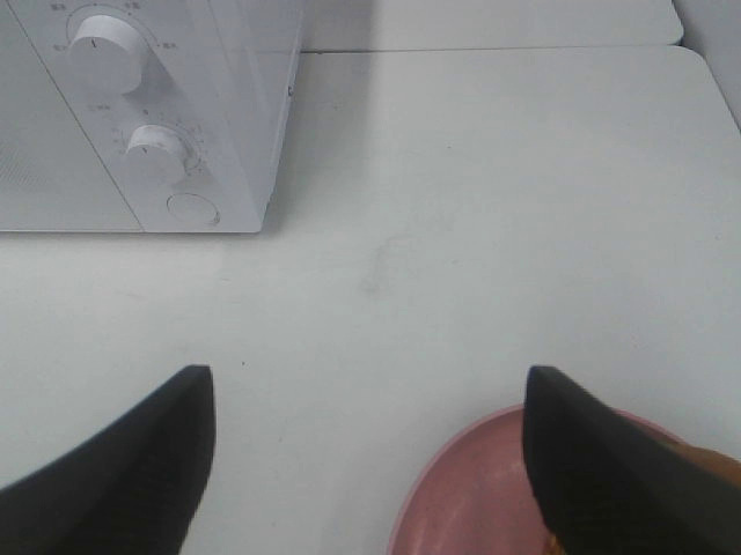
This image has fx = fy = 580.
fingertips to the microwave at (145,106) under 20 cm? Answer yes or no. No.
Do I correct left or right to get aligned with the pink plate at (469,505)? right
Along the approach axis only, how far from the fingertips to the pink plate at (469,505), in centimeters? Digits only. 15.7
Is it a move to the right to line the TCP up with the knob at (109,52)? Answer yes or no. No.
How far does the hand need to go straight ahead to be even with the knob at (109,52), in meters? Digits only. 0.216
